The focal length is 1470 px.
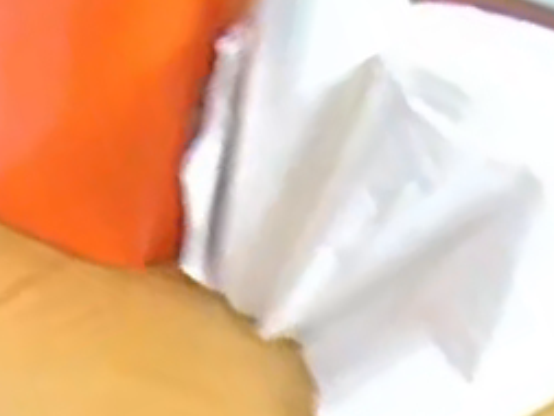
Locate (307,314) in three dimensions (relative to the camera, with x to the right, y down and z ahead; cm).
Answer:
(1.2, 4.2, 58.1)

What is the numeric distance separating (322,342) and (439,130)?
0.352ft

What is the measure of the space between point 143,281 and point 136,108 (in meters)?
0.074

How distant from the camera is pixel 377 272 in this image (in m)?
0.559

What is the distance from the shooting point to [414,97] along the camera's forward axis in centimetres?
52.6

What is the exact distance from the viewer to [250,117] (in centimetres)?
57.0

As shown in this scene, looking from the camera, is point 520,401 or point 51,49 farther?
point 51,49

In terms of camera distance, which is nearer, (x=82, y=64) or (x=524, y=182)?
(x=524, y=182)

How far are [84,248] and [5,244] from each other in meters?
0.036

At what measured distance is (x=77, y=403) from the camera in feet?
1.811

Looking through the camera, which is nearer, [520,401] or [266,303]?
[520,401]

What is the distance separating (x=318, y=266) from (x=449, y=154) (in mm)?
76

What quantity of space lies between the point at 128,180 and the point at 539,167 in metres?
0.177

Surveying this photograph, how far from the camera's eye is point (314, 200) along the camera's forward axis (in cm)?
56.1

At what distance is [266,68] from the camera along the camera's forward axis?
1.825ft

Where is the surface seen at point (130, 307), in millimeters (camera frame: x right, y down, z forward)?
(-60, 41, 601)

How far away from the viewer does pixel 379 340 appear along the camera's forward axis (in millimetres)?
562

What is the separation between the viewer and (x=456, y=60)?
1.793 feet

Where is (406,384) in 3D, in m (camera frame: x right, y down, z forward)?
(0.047, 0.065, 0.550)

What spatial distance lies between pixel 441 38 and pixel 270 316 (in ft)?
0.428

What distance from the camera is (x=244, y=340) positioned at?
0.591 meters
